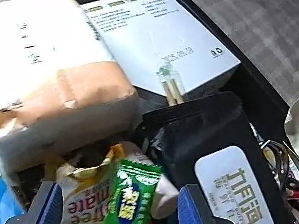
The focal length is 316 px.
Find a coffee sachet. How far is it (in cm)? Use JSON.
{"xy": [81, 204], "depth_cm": 16.6}
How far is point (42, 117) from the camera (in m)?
0.158
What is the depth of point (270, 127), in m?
0.289
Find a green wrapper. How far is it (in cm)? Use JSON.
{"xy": [131, 204], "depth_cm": 16.1}
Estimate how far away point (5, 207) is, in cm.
16.3
